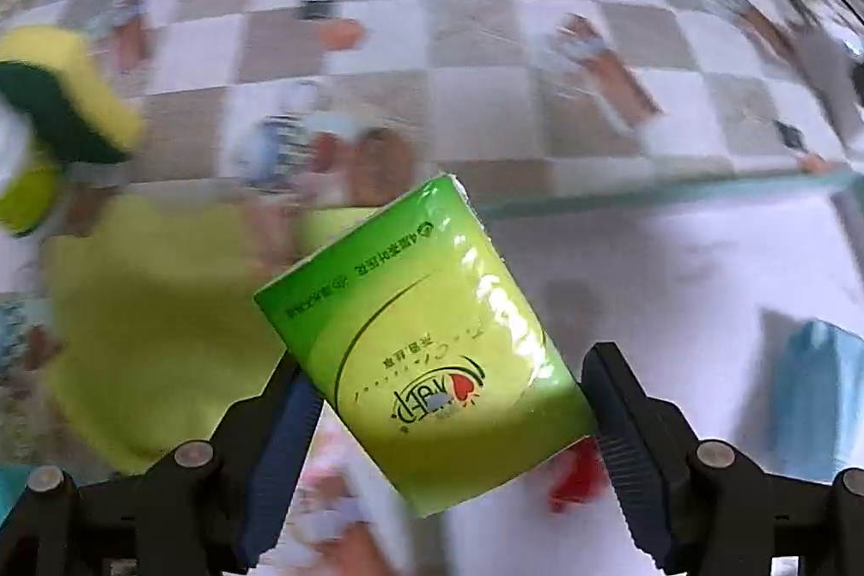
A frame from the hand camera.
Next, the distance between the green tissue pack at x=410, y=323 and the sponge at x=43, y=70. [centimeters] Just the number. Answer: 23
The green tissue pack: how wide (centimeters)? Just the number. Answer: 4
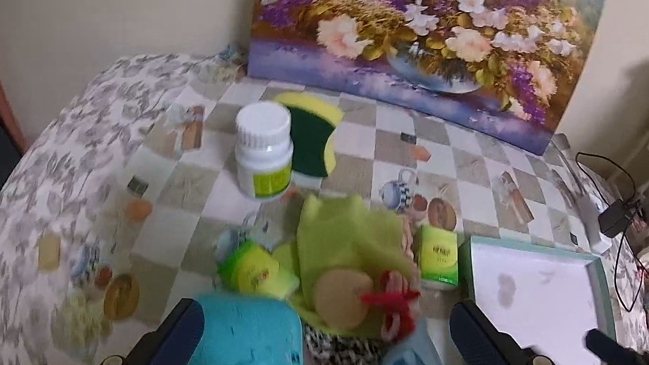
Next, the distance between the white pill bottle at x=264, y=144 and the flower painting at x=414, y=0. [centimeters] Just the number. Answer: 34
The white pill bottle: how wide (centimeters)? Just the number. Answer: 6
